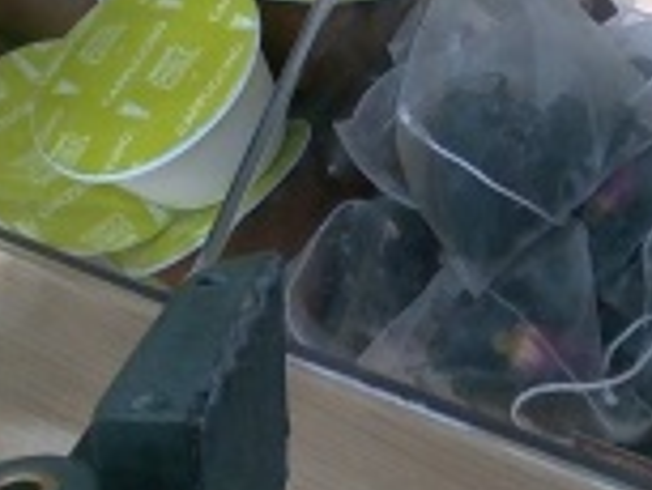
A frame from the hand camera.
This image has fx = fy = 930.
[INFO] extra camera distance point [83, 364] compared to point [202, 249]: 7 centimetres
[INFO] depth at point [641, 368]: 15 centimetres
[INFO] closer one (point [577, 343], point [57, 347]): point [577, 343]
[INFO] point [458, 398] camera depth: 16 centimetres
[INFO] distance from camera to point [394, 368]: 17 centimetres
